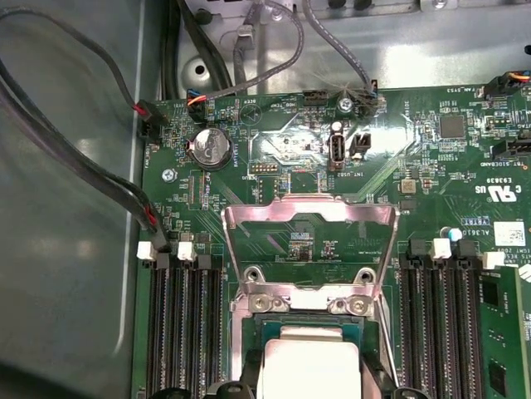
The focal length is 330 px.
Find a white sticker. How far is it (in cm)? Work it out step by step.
Location: (509, 233)
Opposite edges: (509, 222), (510, 245)
Apparent span = √((510 - 509)² + (245 - 222)²) = 23 px
Actual span ≈ 1.1 cm
Depth = focal length × actual span / apparent span = 330 × 1.1 / 23 = 15.8 cm
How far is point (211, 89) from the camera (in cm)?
19.9
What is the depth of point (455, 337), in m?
0.147
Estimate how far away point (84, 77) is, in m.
0.139
